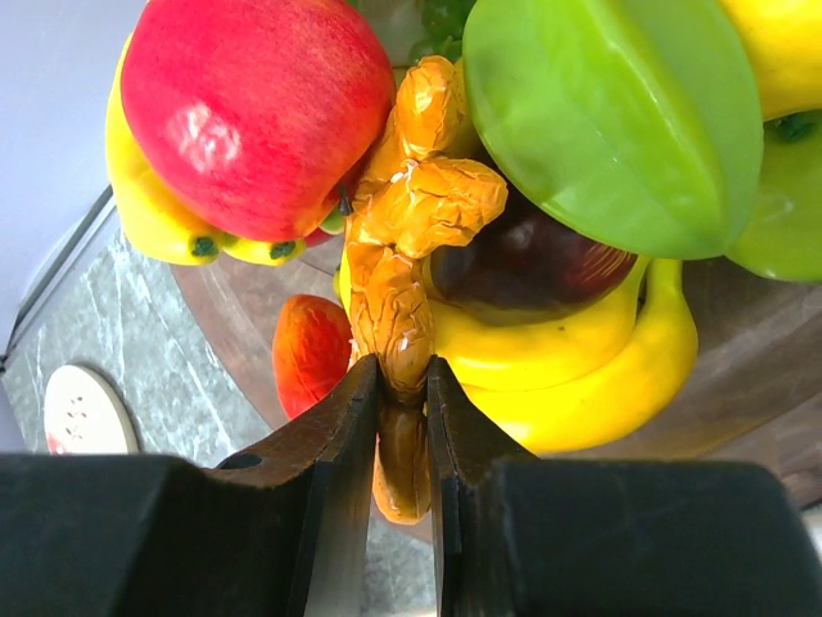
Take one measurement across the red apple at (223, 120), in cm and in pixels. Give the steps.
Actual size ~ 7.8 cm
Opposite edges: (129, 120), (384, 120)
Size in pixels = 384 - 129 = 255 px
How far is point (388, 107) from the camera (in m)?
0.149
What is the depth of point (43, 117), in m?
0.424
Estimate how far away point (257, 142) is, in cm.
14.3
